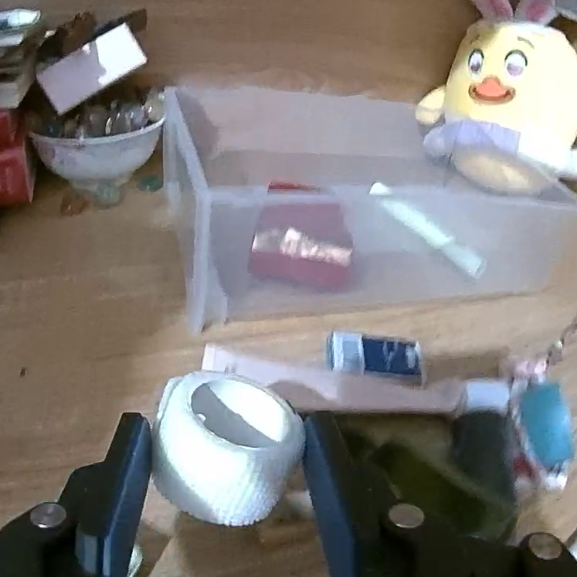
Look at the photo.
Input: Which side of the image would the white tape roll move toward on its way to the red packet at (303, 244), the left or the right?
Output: right
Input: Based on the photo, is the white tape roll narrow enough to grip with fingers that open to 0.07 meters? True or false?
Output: true
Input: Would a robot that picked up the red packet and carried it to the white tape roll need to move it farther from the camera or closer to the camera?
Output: closer
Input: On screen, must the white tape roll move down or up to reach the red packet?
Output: up
